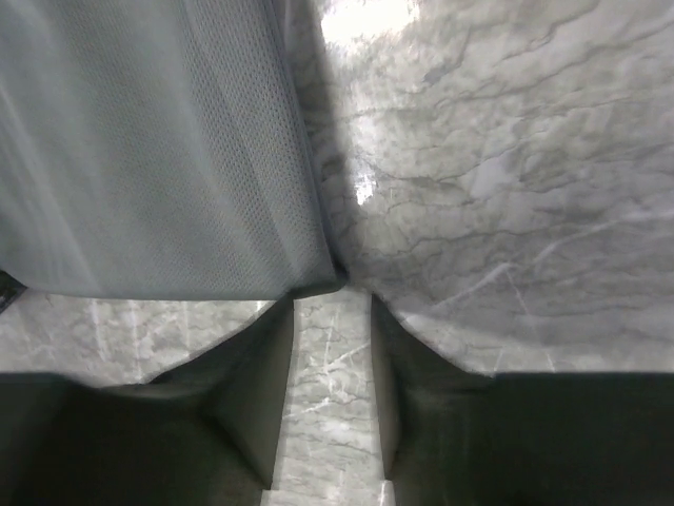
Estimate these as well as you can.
> For the log: distance between the spot at pixel (414, 26) and the spot at pixel (439, 26)? Give it in cm. Leave out the unit.
0.7
> For the log: distance between the spot at pixel (514, 304) and the spot at pixel (265, 166)? Give it in cm. Leave out the unit.
9.1
> For the log: distance between the spot at pixel (456, 32) and the spot at pixel (398, 96)? Give it in cm. Leave out the unit.
2.2
> What's the range from the camera to the spot at pixel (414, 26)? Give it in cm. Leave out the unit.
10.9
> Work out how far the spot at pixel (439, 26) is from the camera's viewpoint. Give it in cm. Leave out the unit.
10.7
> hey which is further back, the spot at pixel (514, 304) or the spot at pixel (456, 32)
spot at pixel (514, 304)
> How far does the camera sit from the spot at pixel (265, 166)? Give it in cm. Leave out the unit.
12.8
